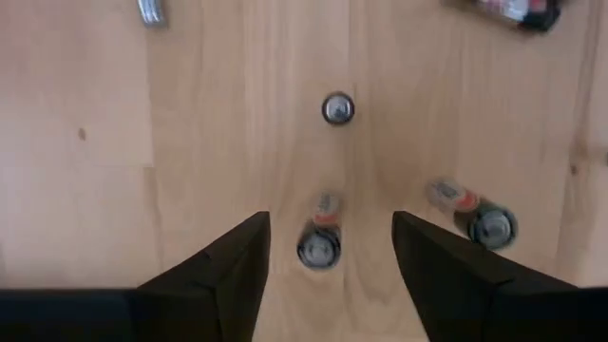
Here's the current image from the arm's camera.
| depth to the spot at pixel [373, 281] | 15 cm. |
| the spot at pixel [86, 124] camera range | 15 cm. |
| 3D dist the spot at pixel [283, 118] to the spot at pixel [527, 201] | 11 cm. |
